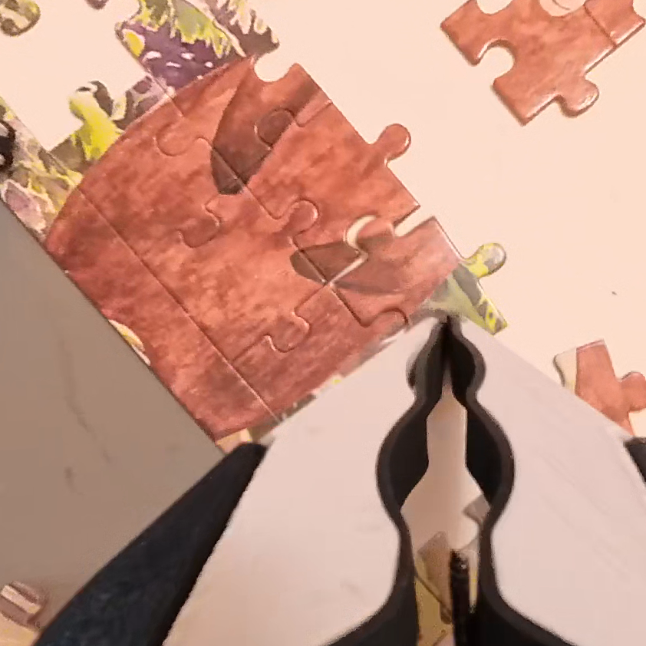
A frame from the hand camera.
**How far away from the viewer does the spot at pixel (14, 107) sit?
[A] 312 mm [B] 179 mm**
B

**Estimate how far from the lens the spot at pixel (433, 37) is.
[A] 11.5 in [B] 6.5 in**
B

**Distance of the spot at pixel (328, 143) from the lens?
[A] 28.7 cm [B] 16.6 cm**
B

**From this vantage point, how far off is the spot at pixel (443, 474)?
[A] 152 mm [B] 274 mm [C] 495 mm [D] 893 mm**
A

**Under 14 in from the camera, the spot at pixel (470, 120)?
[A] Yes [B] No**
A

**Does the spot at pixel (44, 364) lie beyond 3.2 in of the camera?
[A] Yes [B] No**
A

